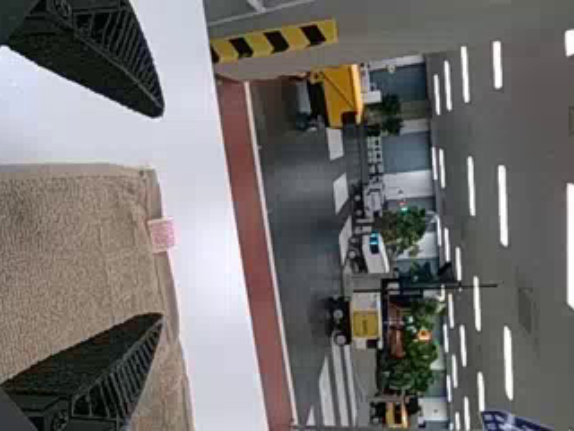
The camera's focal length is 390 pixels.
- How much extra distance from the camera does the surface at 495,114 have compared with the surface at 558,180? Tell me briefly.
- That's about 7.0 feet.
- How far is the surface at 296,171 from me, looking through this camera? Tell me briefly.
- 14.3 feet.
- Can you estimate how far the surface at 296,171 is from the surface at 495,114? Tell me briefly.
- ~12.3 feet
- What distance is the towel located at 72,250 from the camera at? Tell me briefly.
- About 0.9 feet from the camera.
- At what distance from the camera does the surface at 519,171 appear? Tell me briefly.
- 16.3 feet or so.
- Give the depth of the surface at 280,311 relative to the camera. Tell me briefly.
- Close to 11.2 feet.
- which one is more distant the surface at 237,399 or the surface at 512,395
Tell me briefly.
- The surface at 512,395 is the more distant one.
